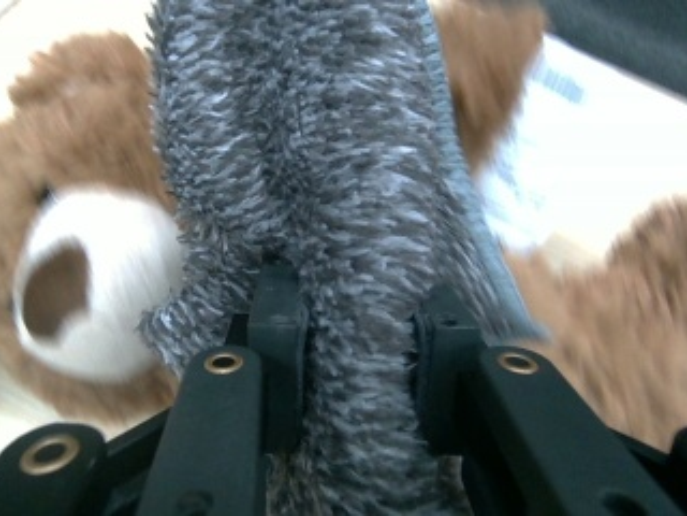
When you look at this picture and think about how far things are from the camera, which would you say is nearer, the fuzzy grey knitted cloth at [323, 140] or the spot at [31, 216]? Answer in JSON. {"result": "fuzzy grey knitted cloth at [323, 140]"}
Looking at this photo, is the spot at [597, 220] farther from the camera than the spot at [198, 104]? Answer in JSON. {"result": true}
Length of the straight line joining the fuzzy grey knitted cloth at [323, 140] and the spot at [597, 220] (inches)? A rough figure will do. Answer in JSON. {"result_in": 11}
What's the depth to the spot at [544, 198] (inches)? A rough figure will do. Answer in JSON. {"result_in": 12}
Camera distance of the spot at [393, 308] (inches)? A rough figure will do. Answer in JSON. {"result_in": 3}
